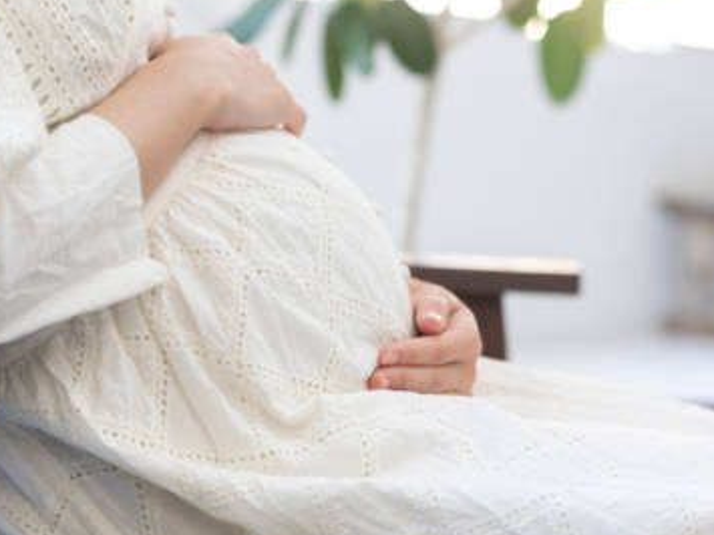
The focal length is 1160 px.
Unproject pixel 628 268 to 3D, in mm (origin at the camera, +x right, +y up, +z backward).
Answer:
(1197, -5, -5123)

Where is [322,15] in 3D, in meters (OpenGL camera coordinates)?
(-0.12, 0.89, -4.11)

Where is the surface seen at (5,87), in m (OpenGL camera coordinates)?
(-0.21, 0.11, -0.69)

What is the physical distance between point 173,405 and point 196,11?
3357mm

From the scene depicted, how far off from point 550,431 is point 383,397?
126 mm

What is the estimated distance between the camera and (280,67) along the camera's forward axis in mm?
3984

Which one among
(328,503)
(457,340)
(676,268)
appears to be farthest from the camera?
(676,268)

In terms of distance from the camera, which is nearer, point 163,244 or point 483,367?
point 163,244

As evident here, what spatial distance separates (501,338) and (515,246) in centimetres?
334

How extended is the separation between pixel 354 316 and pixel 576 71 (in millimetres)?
1885

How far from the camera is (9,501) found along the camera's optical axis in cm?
76

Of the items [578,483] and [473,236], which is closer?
[578,483]

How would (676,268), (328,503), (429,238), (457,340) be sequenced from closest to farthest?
(328,503) → (457,340) → (429,238) → (676,268)

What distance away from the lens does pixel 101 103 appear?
2.63 ft

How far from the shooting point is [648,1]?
203 inches

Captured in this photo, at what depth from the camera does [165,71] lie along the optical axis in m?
0.85

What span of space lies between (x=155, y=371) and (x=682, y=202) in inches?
181

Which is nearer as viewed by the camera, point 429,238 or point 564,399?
point 564,399

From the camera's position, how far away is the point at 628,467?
83 centimetres

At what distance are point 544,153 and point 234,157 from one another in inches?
159

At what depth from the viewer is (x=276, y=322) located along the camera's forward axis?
810mm

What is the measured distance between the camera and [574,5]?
8.46 feet

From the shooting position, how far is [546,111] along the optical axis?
4795mm
